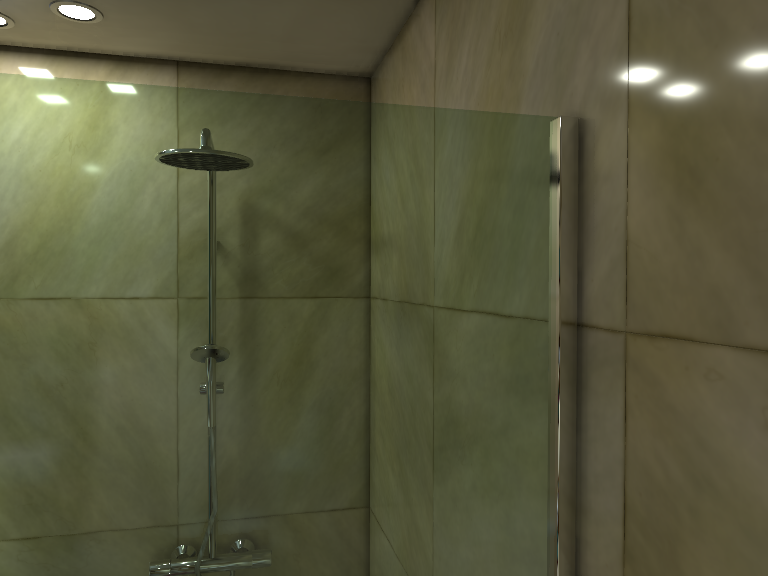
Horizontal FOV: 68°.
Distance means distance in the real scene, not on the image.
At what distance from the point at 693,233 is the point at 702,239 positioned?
0.011m

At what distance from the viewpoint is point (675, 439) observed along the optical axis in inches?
18.84

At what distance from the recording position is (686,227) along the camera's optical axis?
46.7cm

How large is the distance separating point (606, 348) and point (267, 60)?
1.259 metres

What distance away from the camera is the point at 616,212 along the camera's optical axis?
0.555 metres

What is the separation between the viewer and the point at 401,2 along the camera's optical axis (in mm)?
1190

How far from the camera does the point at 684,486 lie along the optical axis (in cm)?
46.9

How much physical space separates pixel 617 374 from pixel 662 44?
299 mm

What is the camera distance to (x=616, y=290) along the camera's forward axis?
1.820 ft

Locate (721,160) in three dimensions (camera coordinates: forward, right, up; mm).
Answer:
(433, 254, 96)

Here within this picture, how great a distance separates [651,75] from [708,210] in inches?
5.63

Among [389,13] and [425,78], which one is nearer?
[425,78]

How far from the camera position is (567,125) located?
0.613 meters

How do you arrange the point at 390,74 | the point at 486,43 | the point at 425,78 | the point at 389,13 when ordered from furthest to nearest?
the point at 390,74, the point at 389,13, the point at 425,78, the point at 486,43

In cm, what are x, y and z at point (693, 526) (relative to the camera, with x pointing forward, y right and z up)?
(45.9, 24.8, -19.1)

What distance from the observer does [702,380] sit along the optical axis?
450 millimetres

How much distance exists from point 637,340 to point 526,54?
0.406 metres

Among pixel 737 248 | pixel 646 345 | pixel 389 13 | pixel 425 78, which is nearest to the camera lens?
pixel 737 248

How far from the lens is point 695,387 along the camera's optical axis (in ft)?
1.501

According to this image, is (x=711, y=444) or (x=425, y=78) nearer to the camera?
(x=711, y=444)

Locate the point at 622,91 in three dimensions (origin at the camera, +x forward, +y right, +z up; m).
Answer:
(0.546, 0.227, 0.187)

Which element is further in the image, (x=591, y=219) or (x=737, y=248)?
(x=591, y=219)

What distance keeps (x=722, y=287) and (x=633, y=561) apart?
27.3 centimetres
